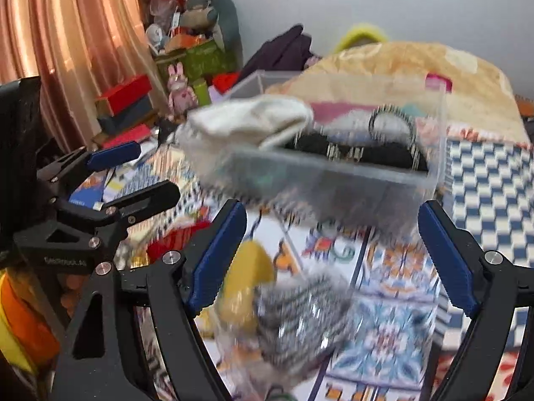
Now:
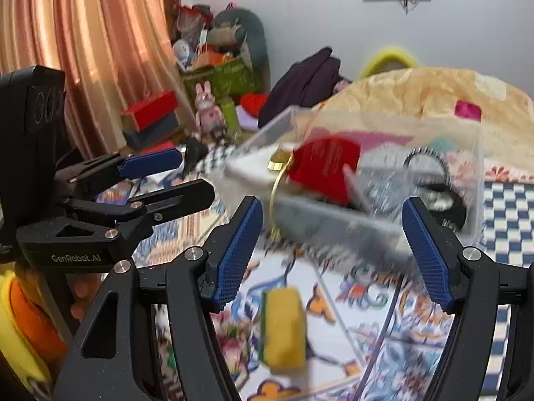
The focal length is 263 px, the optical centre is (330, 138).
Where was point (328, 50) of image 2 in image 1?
[300, 27]
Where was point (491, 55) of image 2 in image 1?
[463, 33]
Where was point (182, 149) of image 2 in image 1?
[155, 132]
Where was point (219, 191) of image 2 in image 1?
[186, 152]
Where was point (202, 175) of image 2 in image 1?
[172, 145]
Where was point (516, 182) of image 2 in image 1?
[485, 141]
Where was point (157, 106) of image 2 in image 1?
[130, 90]
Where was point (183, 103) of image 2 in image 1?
[156, 86]
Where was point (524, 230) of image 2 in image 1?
[495, 185]
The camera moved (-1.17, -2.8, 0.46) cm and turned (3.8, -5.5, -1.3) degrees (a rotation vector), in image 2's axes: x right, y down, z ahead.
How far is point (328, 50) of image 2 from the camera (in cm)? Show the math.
Match in image 1: (300, 27)
Lens distortion: too large to triangulate
Estimated depth ≈ 111.6 cm
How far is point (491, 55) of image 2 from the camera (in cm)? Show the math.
Match in image 1: (463, 33)
Lens distortion: too large to triangulate
Estimated depth ≈ 128.2 cm
